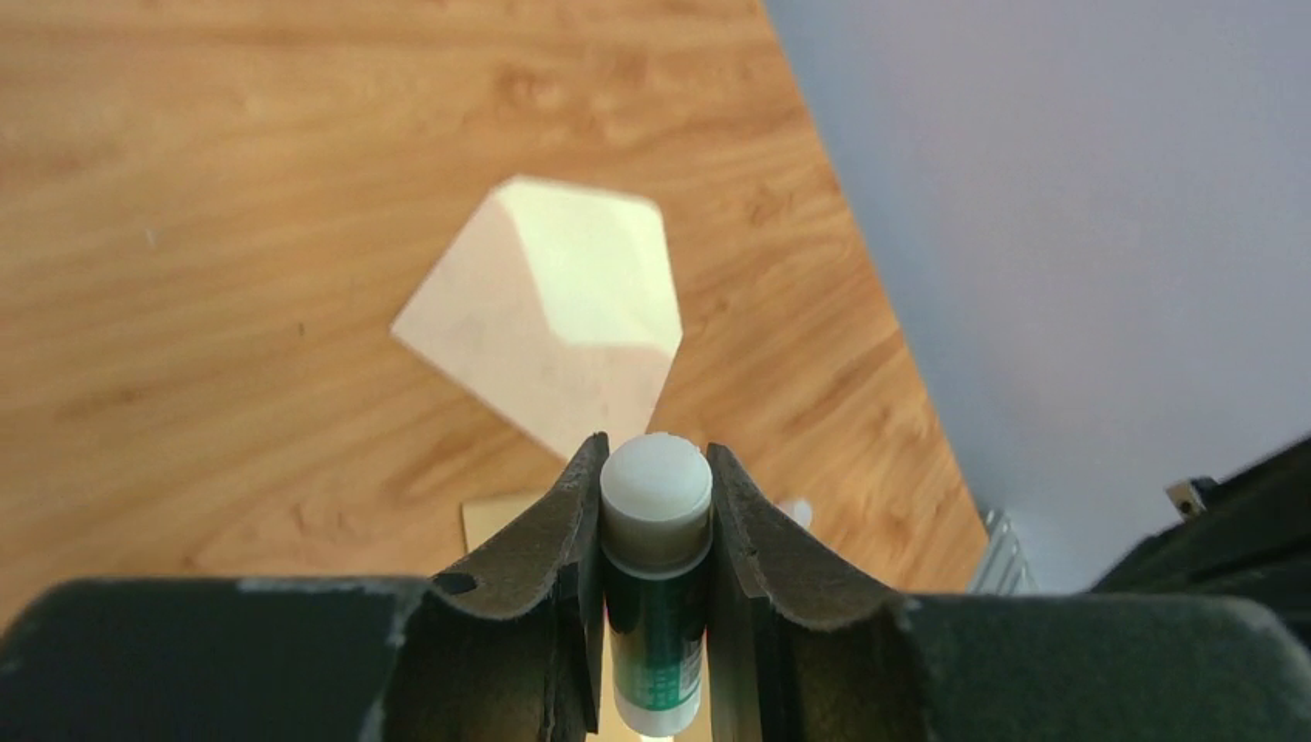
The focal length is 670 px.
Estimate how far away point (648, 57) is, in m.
0.527
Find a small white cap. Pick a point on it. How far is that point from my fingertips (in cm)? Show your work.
Where the fingertips would meet: pixel (661, 455), depth ≈ 14.9 cm
Small white cap: pixel (657, 478), depth ≈ 10.6 cm
Ahead = object depth - fingertip depth = 10.6 - 14.9 = -4.3 cm
Right of the fingertips ≈ 0.0 cm
Down from the fingertips ≈ -0.1 cm
Total distance = sqrt(ahead^2 + right^2 + down^2) = sqrt((-4.3)^2 + 0.0^2 + (-0.1)^2) = 4.3 cm
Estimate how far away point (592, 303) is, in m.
0.424
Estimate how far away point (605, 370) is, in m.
0.418
